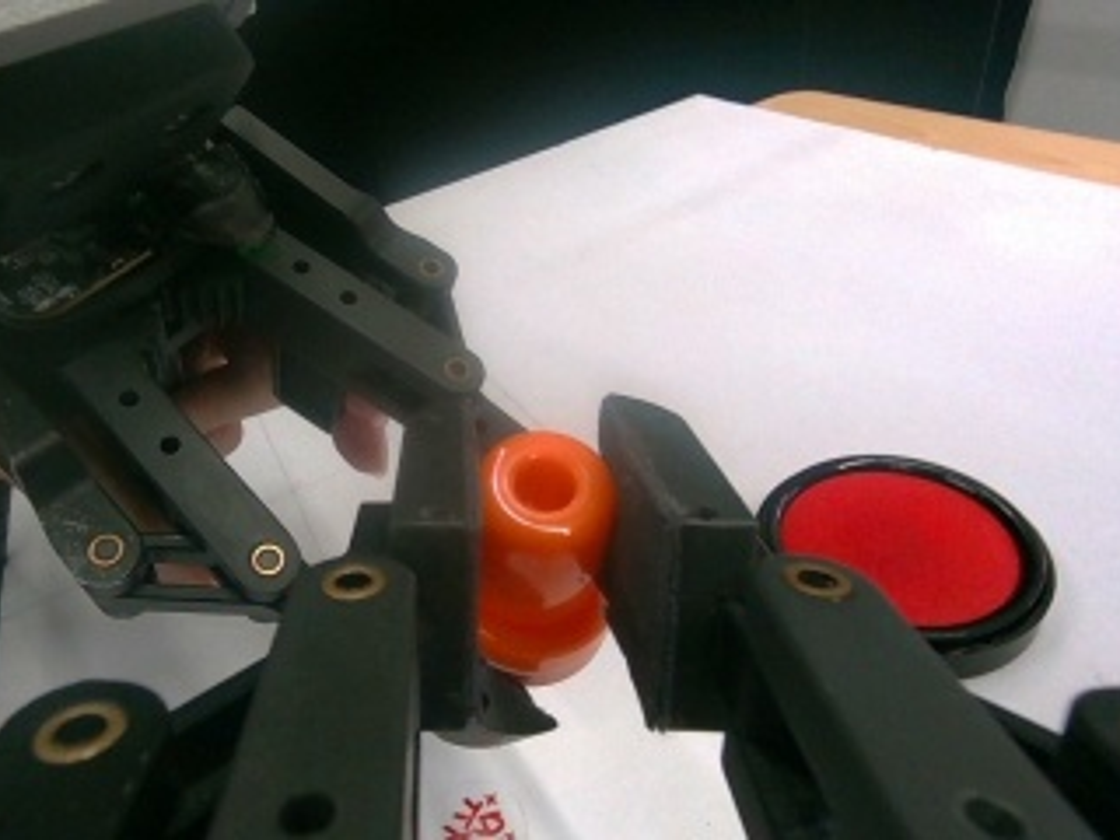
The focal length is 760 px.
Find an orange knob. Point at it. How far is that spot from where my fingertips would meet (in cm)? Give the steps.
Where the fingertips would meet: at (531, 463), depth ~ 11.2 cm
Orange knob: at (547, 481), depth ~ 8.5 cm
Ahead = object depth - fingertip depth = 8.5 - 11.2 = -2.7 cm
Right of the fingertips ~ 0.0 cm
Down from the fingertips ~ 0.0 cm
Distance = sqrt(ahead**2 + right**2 + down**2) = sqrt((-2.7)**2 + 0.0**2 + 0.0**2) = 2.7 cm
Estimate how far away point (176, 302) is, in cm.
13.2
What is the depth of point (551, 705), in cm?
19.4
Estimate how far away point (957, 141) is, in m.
0.468
